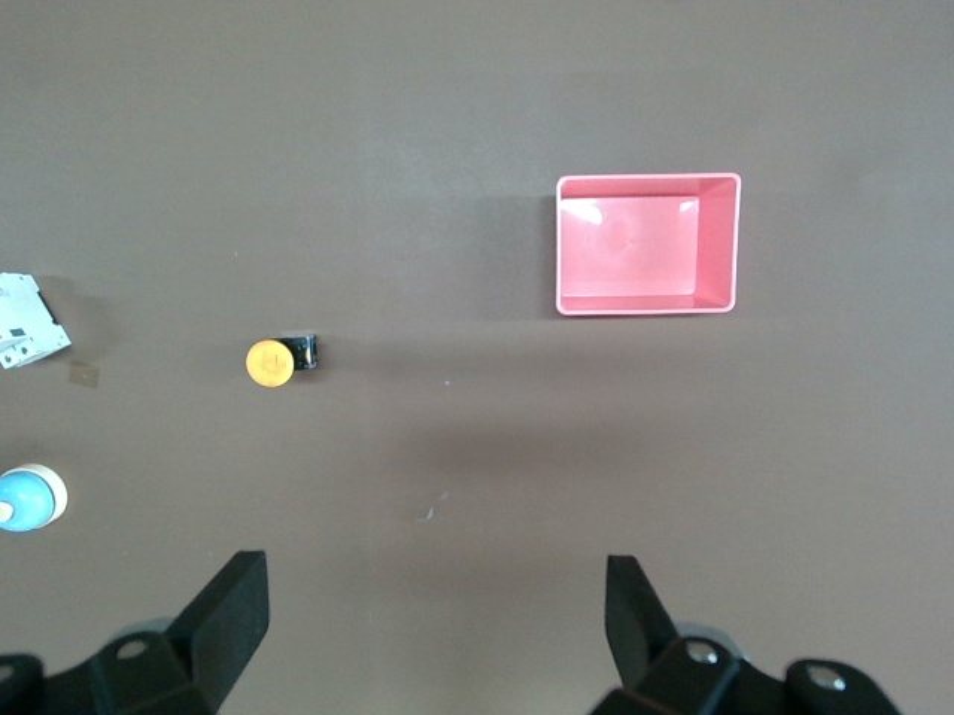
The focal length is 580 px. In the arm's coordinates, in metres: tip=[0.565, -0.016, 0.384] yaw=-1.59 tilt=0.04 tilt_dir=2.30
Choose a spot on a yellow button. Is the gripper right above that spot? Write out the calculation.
Yellow button: pixel (275, 364)
Where the gripper would land: (477, 364)
Gap right in the picture ≈ -0.163 m
Gap up in the picture ≈ 0.014 m
Picture right, in the arm's axes = (cos(yaw), sin(yaw)) = (cos(-1.59), sin(-1.59)) = (-0.019, -1.000)
Picture up, in the arm's axes = (-sin(yaw), cos(yaw)) = (1.000, -0.019)
Move = gap right × picture right + gap up × picture up = -0.163 × (-0.019, -1.000) + 0.014 × (1.000, -0.019) = (0.017, 0.163) m
Target = tip + move = (0.565, -0.016) + (0.017, 0.163) = (0.582, 0.147) m
Distance to move = √(0.017² + 0.163²) = 0.164 m
Lined up (within 0.02 m)? 0.164 ≥ 0.02, so no
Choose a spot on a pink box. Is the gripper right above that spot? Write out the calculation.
Pink box: pixel (649, 245)
Where the gripper would land: (477, 364)
Gap right in the picture ≈ 0.158 m
Gap up in the picture ≈ 0.110 m
Picture right, in the arm's axes = (cos(yaw), sin(yaw)) = (cos(-1.59), sin(-1.59)) = (-0.019, -1.000)
Picture up, in the arm's axes = (-sin(yaw), cos(yaw)) = (1.000, -0.019)
Move = gap right × picture right + gap up × picture up = 0.158 × (-0.019, -1.000) + 0.110 × (1.000, -0.019) = (0.107, -0.160) m
Target = tip + move = (0.565, -0.016) + (0.107, -0.160) = (0.672, -0.176) m
Distance to move = √(0.107² + (-0.160)²) = 0.192 m
Lined up (within 0.02 m)? 0.192 ≥ 0.02, so no
